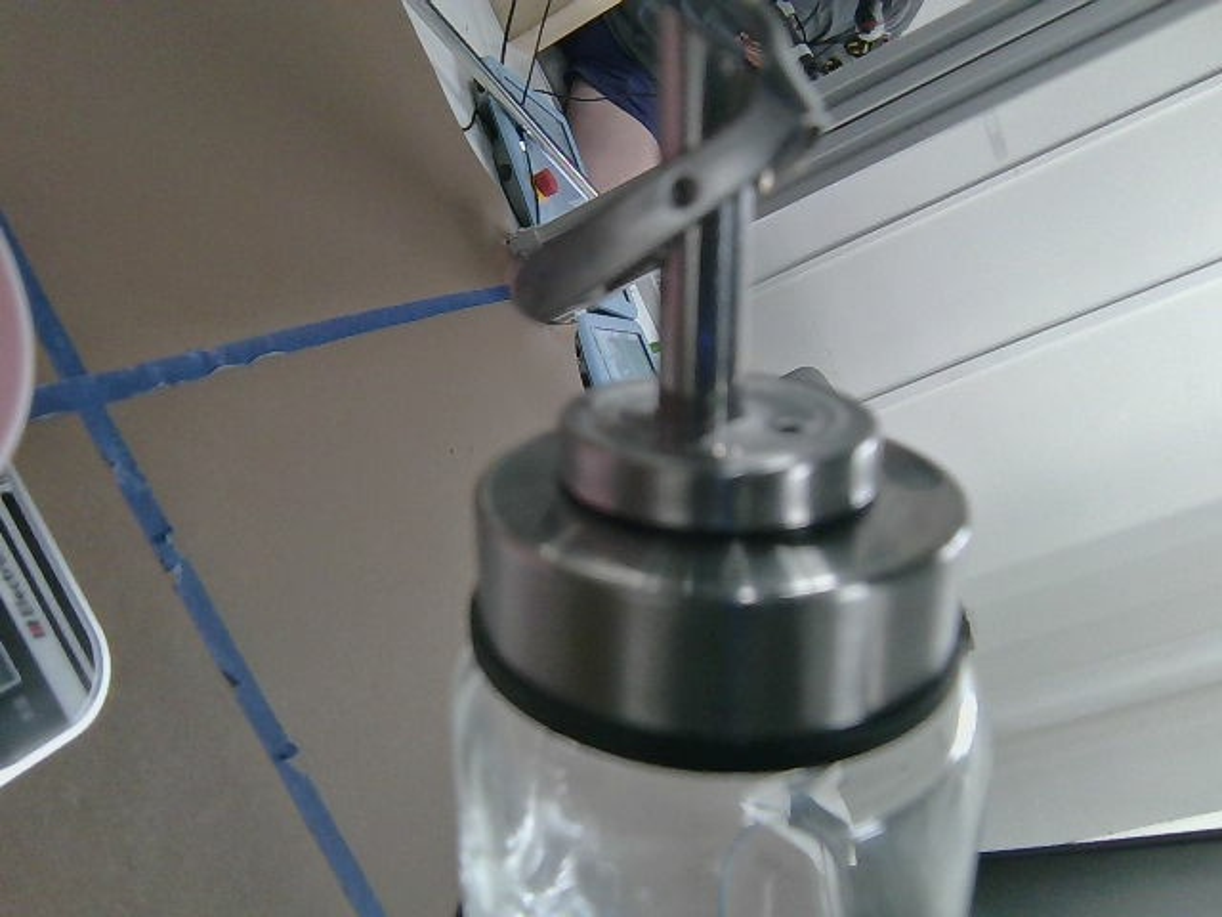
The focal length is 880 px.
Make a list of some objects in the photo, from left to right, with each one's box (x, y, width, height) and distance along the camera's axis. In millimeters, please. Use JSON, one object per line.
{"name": "pink bowl", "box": [0, 235, 34, 233], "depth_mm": 114}
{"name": "silver digital scale", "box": [0, 470, 111, 315], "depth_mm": 207}

